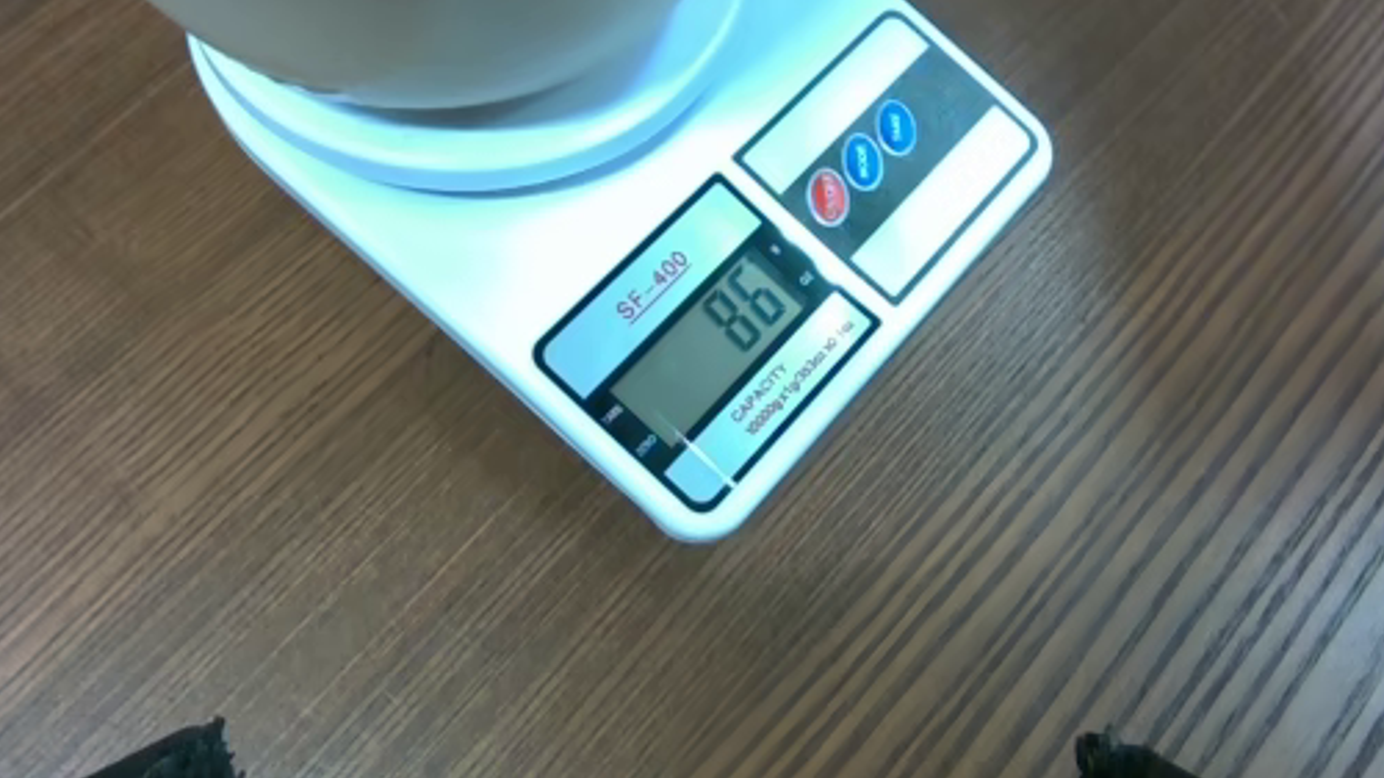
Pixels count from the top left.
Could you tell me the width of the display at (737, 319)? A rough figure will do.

Roughly 20 mm.

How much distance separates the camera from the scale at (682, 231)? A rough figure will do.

Roughly 218 mm.

